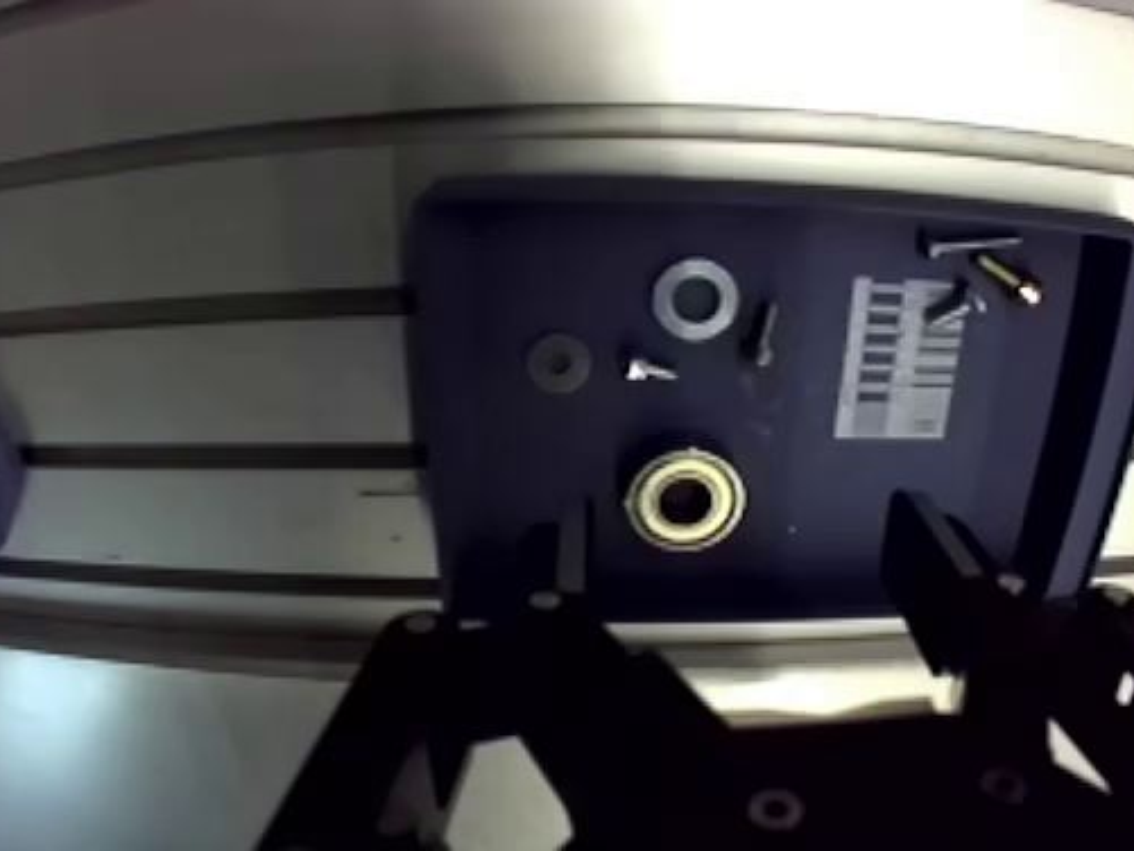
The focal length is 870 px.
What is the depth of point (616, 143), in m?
0.224
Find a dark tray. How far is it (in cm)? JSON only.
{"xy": [542, 252], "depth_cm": 23.0}
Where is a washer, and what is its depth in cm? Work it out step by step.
Position in the image: (691, 270)
Opposite edges: (653, 299), (739, 299)
Size in the image = 739 - 653 = 86 px
Actual size ≈ 2.4 cm
Distance from the camera = focal length * actual size / size in the image = 870 * 2.4 / 86 = 24.3 cm
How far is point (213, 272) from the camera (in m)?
0.237
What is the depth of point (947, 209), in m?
0.215
